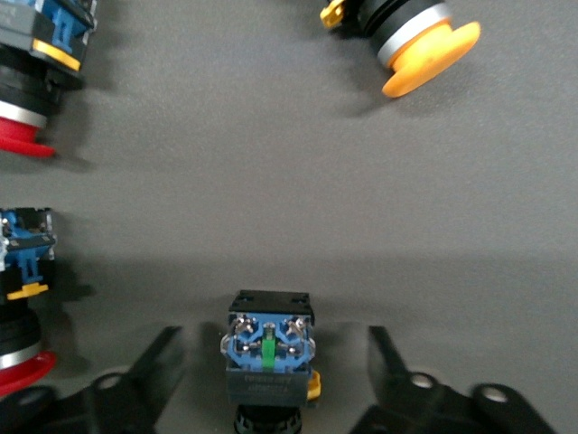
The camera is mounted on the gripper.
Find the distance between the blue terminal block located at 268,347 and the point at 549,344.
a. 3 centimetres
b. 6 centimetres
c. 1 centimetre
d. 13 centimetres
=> d
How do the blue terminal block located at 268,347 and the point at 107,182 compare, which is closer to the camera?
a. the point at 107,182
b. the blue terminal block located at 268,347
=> b
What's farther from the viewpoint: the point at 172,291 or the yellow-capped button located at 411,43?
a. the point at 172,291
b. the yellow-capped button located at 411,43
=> a
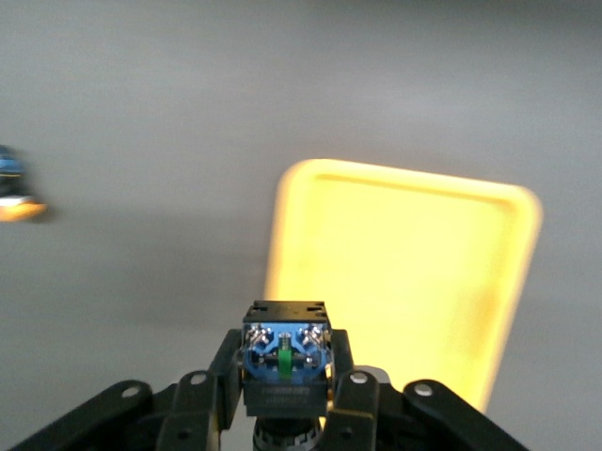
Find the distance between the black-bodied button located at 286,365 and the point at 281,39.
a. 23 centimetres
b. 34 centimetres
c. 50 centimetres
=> b
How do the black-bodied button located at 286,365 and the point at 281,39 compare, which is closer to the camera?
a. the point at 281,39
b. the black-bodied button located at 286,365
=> b
